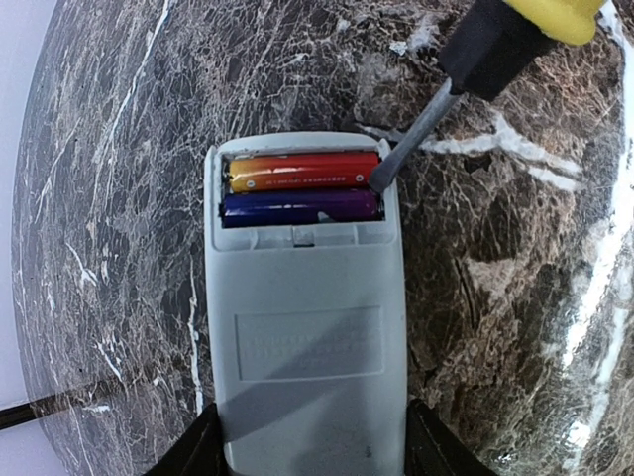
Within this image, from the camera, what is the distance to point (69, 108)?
0.240 m

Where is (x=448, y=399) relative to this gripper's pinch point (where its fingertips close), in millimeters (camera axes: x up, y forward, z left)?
(2, 3, -43)

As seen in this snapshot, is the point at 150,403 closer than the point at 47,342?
Yes

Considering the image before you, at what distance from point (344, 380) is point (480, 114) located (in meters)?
0.084

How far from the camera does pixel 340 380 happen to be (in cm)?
8.2

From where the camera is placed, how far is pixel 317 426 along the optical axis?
0.080 meters

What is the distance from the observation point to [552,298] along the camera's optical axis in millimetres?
79

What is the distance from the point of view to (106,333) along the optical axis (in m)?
0.209

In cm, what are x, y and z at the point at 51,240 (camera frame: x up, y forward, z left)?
(-0.2, 26.9, 25.4)

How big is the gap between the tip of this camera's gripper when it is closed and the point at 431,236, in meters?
0.065

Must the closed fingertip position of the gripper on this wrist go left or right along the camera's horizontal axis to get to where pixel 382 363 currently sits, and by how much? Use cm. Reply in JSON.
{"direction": "right", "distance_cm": 1.7}

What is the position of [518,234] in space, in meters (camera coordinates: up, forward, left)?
(0.001, 0.084, -0.060)

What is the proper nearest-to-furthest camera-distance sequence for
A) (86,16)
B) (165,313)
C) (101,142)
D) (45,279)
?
1. (165,313)
2. (101,142)
3. (86,16)
4. (45,279)

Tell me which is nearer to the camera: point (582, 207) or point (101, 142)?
point (582, 207)

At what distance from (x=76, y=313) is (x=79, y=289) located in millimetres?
28

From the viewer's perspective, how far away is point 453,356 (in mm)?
95

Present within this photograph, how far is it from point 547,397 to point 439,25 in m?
0.123

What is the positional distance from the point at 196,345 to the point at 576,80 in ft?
0.610

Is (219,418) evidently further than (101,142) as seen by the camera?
No

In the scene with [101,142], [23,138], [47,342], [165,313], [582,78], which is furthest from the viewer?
[23,138]

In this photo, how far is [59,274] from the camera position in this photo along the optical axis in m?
0.257

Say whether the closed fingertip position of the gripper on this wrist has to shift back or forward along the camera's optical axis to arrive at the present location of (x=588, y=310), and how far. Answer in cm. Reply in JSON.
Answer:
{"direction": "back", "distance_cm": 1.9}

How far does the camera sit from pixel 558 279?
78 mm

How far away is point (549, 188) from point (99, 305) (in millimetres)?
264

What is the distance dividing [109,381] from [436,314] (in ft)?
0.798

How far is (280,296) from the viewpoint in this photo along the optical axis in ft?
0.278

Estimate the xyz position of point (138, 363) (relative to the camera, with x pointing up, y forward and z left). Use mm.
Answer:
(-79, 188, 108)
